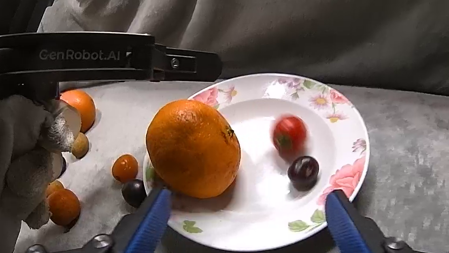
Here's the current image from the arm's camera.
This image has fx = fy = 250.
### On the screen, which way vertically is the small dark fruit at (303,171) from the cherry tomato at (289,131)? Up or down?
down

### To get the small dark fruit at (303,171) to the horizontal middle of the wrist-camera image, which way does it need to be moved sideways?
left

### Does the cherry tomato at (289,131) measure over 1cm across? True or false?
true

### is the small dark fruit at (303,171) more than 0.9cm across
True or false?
true

